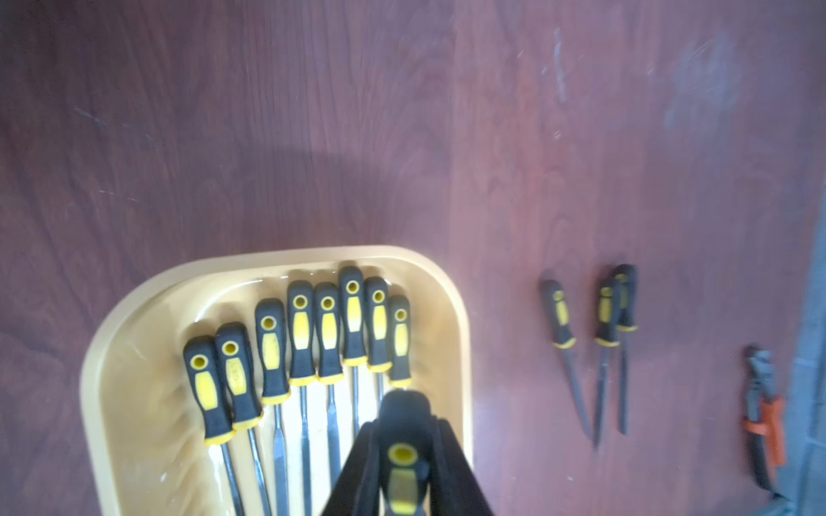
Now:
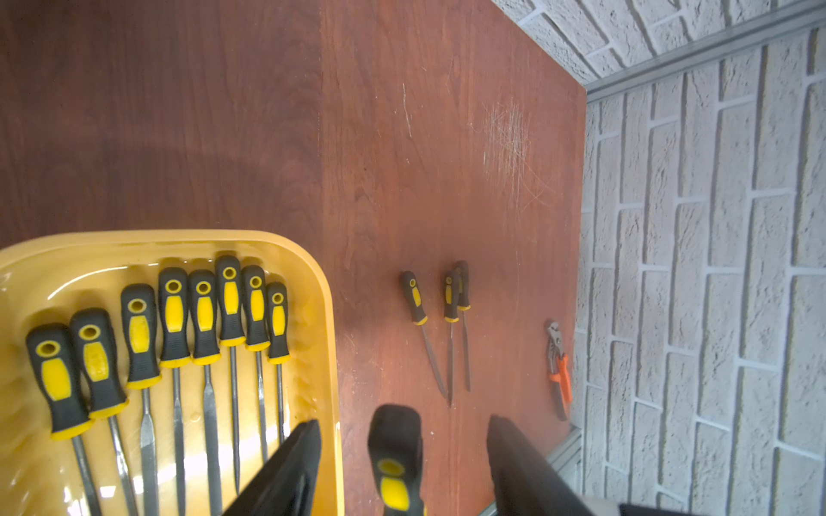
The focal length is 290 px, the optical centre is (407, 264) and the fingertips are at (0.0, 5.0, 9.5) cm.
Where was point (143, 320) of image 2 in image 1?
[273, 337]
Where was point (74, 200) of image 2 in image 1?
[218, 214]
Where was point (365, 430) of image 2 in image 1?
[490, 465]
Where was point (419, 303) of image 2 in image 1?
[566, 321]
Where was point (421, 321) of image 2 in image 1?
[567, 344]
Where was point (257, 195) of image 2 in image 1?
[380, 195]
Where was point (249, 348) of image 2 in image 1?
[371, 369]
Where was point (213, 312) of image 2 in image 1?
[337, 329]
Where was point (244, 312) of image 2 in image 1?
[366, 329]
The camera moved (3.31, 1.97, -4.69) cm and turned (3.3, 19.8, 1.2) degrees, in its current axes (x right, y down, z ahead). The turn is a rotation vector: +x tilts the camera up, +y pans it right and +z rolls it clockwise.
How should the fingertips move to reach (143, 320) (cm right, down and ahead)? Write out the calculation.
Same point in image 1: (273, 337)
Lens distortion: small
Without the rotation = (273, 337) rotated by (-3.3, -19.8, -1.2) degrees = (119, 383)
Disparity in y = 383 − 320 = 63 px
Pixels from centre = 383 − 264 = 119 px
Depth = (focal length × move down − pixels from centre × move ahead) / disparity = (290 × 1.97 − 119 × (-4.69)) / 63 = (571.3 − (-558.11)) / 63 = 1129.41 / 63 = 17.9 cm
Right of the camera ≈ -16.4 cm
Down from the camera ≈ 3.2 cm
Offset = (right, down, depth) − fingertips = (-16.4, 3.2, 17.9) − (0.0, 5.0, 9.5) = (-16.4, -1.8, 8.4) cm
Is that point where the fingertips would close? no
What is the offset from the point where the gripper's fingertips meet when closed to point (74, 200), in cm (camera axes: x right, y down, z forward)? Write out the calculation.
Same point in image 1: (218, 214)
Lens distortion: small
Without the rotation = (218, 214) rotated by (-3.3, -19.8, -1.2) degrees = (26, 222)
Disparity in x = 26 − 74 = -48 px
Pixels from centre = 26 − 407 = -381 px
Depth = (focal length × move right − pixels from centre × move ahead) / disparity = (290 × 3.31 − (-381) × (-4.69)) / (-48) = (959.9 − 1786.89) / (-48) = -826.99 / (-48) = 17.2 cm
Right of the camera ≈ -19.9 cm
Down from the camera ≈ -3.7 cm
Offset = (right, down, depth) − fingertips = (-19.9, -3.7, 17.2) − (0.0, 5.0, 9.5) = (-19.9, -8.7, 7.7) cm
Is that point where the fingertips would close? no
